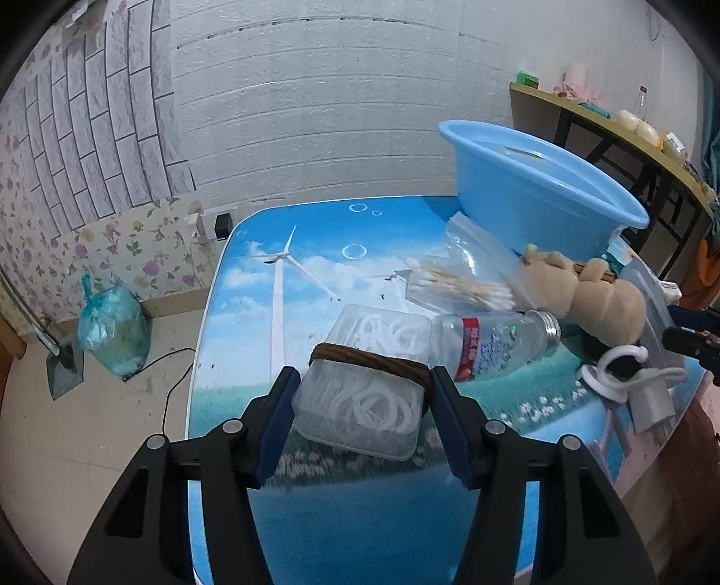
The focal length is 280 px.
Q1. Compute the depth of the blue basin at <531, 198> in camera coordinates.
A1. It's about 0.178 metres away.

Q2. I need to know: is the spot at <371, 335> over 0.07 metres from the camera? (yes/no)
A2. Yes

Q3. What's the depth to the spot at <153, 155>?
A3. 0.478 metres, roughly.

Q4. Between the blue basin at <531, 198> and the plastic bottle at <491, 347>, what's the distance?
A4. Looks like 0.136 metres.

